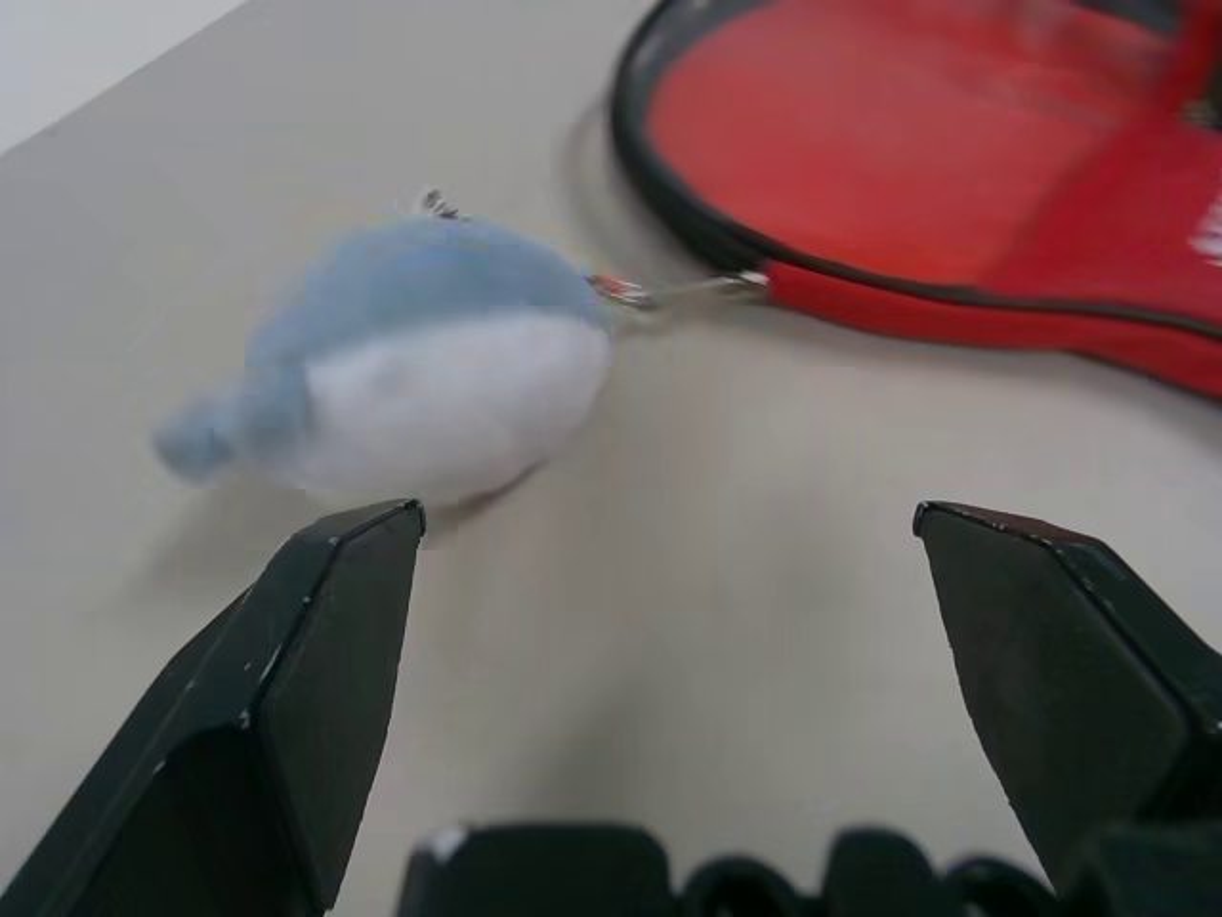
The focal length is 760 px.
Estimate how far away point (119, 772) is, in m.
0.056
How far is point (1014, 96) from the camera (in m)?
0.241
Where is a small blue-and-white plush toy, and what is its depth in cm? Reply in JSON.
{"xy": [421, 363], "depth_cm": 14.7}
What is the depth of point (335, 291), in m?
0.148
